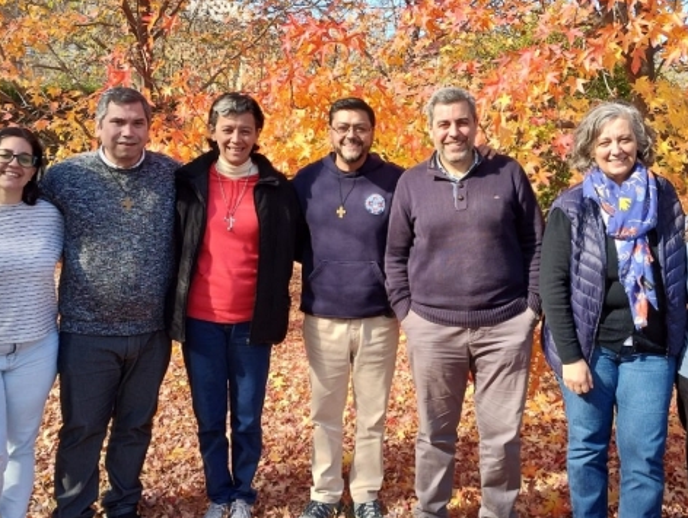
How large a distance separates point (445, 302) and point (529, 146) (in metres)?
1.66

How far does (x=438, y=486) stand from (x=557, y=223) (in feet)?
4.70

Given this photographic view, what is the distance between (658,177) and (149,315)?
2.36 meters

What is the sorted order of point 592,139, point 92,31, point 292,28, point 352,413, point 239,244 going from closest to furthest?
point 592,139
point 239,244
point 292,28
point 352,413
point 92,31

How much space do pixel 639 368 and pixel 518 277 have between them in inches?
25.3

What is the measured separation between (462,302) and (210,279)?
1214 mm

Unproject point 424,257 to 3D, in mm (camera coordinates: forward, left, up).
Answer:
(3150, -373, 7)

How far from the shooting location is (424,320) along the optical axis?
318 centimetres

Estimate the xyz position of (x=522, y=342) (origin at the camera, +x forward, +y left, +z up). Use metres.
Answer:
(3.11, -0.81, -0.38)

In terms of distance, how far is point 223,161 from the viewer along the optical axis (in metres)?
3.43

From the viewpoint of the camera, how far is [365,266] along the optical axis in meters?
3.36

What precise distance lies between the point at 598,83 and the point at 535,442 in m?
3.90

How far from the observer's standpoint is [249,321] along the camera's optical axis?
3.41 metres

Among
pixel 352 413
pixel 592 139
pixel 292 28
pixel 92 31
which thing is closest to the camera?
pixel 592 139

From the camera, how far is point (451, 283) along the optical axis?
310 cm

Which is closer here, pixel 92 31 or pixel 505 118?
pixel 505 118

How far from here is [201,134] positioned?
16.3ft

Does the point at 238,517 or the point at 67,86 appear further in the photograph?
the point at 67,86

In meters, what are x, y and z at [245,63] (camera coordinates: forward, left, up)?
(7.68, 1.10, 2.19)

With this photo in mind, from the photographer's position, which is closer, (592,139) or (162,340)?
(592,139)

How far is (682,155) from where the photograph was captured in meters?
3.89

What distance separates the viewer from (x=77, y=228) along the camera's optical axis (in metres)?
3.21

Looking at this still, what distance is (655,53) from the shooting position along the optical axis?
4330 mm
